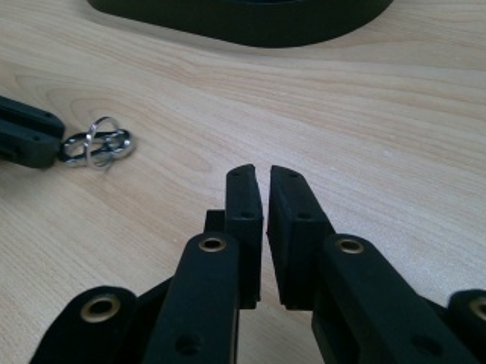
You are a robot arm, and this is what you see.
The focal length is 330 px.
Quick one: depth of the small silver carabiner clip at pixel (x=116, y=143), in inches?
7.4 in
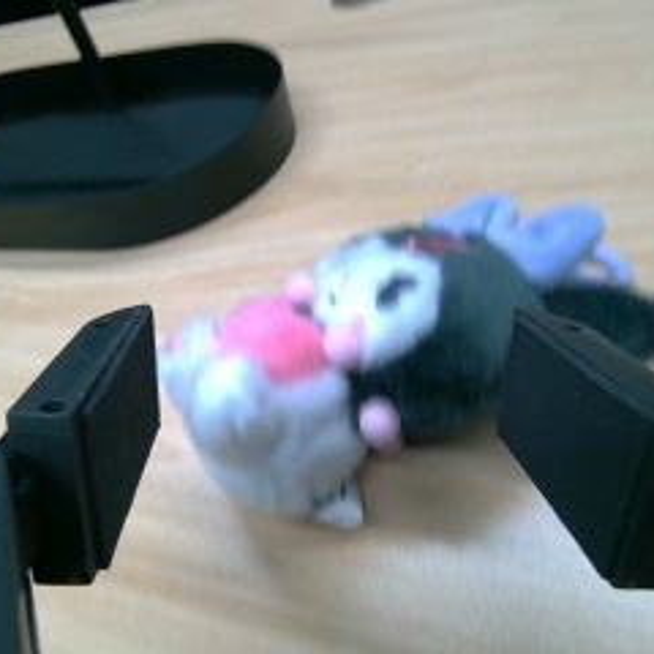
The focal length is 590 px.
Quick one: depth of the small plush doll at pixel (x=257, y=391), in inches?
5.2 in
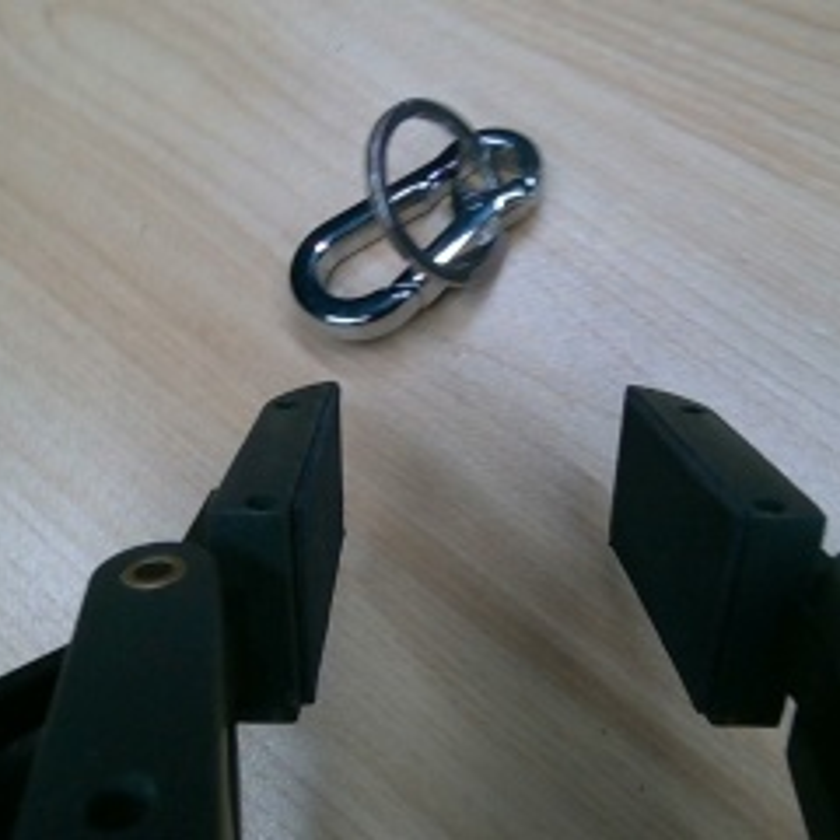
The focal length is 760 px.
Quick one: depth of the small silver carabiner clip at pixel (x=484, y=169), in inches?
5.1 in
